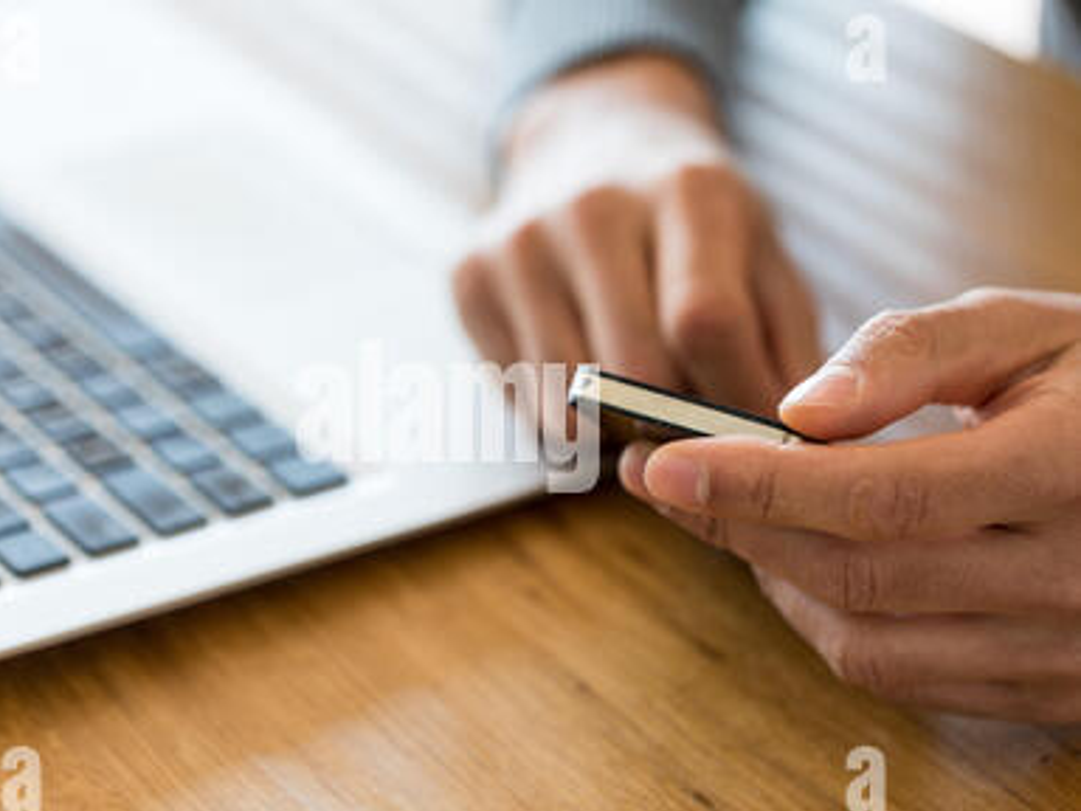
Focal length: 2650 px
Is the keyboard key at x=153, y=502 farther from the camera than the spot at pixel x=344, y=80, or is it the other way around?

spot at pixel x=344, y=80

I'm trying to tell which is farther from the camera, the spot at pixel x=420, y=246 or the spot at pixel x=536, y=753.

spot at pixel x=420, y=246

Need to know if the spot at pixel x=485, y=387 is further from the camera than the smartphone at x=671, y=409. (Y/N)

Y

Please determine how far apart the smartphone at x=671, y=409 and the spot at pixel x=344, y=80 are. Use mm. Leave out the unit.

412

